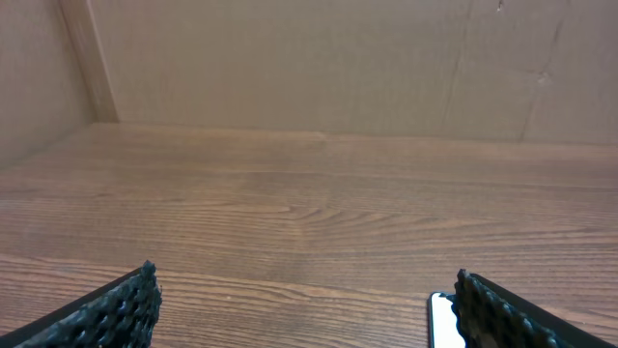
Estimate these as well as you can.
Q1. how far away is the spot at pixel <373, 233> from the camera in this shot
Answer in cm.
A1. 36.5

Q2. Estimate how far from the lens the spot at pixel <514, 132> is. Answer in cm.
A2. 58.3

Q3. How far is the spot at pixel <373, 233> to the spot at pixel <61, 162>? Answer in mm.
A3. 517

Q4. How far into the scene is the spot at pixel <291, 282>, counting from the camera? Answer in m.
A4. 0.304

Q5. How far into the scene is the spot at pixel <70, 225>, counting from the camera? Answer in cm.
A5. 37.7

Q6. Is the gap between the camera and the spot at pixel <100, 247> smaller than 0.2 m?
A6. no

